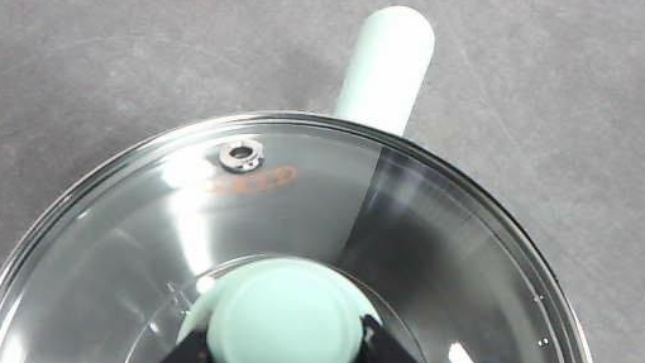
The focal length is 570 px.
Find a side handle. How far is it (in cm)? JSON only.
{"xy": [387, 65], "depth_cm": 22.2}
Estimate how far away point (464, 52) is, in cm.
38.1
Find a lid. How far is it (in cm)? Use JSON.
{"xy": [99, 275], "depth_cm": 16.8}
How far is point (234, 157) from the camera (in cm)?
17.9
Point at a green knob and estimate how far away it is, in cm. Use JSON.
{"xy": [287, 339], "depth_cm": 10.6}
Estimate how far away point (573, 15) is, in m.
0.398
